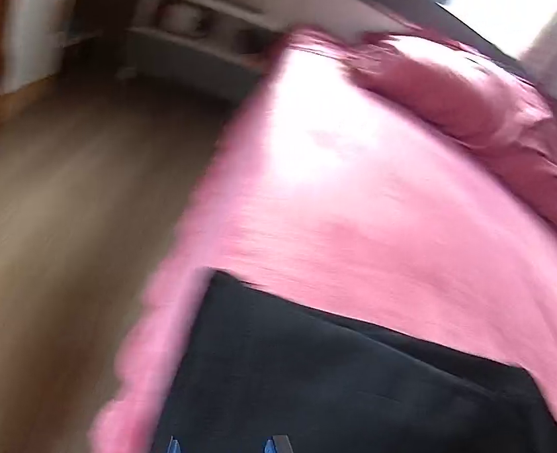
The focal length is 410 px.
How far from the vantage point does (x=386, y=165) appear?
617 mm

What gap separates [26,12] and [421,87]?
3.598 ft

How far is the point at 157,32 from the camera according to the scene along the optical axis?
55.31 inches

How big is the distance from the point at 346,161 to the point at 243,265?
0.294 metres

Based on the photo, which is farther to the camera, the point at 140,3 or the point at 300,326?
the point at 140,3

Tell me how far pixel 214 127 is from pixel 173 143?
258 millimetres

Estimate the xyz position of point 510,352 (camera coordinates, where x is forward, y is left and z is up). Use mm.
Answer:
(395, -269, -122)

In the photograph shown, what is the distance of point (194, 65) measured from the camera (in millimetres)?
1453

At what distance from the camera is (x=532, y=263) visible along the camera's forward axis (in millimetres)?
688

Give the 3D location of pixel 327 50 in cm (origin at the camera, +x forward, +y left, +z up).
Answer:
(127.5, -17.5, 60.0)

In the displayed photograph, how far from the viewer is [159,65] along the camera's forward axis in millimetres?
1455

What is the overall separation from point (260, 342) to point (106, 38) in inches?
69.77

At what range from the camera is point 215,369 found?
0.697ft

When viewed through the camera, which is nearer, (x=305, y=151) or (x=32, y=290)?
(x=305, y=151)

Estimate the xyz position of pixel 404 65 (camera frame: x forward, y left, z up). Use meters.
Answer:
(1.016, -0.346, 0.454)

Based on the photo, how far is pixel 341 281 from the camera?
34.6 centimetres

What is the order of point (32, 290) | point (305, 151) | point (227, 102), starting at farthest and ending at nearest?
point (227, 102) → point (32, 290) → point (305, 151)

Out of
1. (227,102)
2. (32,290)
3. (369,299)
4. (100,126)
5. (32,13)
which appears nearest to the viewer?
(369,299)

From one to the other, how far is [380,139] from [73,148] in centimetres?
86.3

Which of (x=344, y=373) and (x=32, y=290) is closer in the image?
(x=344, y=373)

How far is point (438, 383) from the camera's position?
26.5 centimetres

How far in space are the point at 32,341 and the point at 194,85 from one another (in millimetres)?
1171

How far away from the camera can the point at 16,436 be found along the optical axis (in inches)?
18.73
